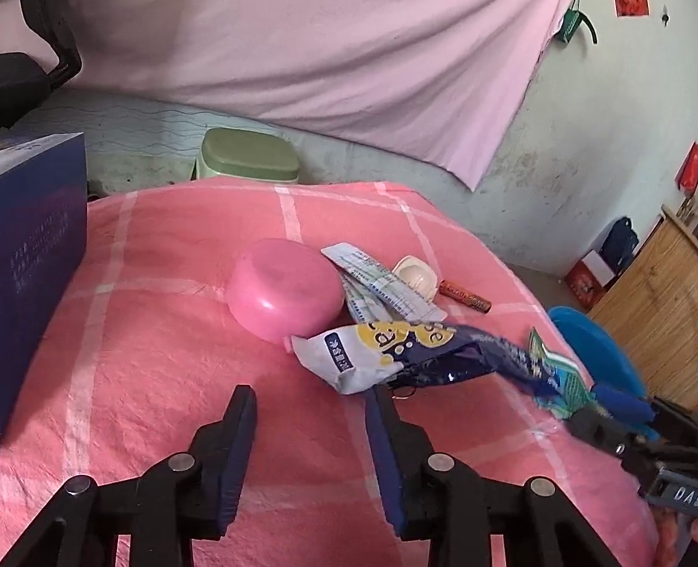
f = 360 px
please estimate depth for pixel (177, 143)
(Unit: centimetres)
Looks like 84.7 centimetres.
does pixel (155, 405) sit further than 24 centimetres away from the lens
no
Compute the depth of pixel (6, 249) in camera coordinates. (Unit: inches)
2.8 inches from the camera.
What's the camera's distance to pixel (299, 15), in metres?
Pixel (299, 15) sits about 0.669 metres away.
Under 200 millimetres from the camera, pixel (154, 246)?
yes
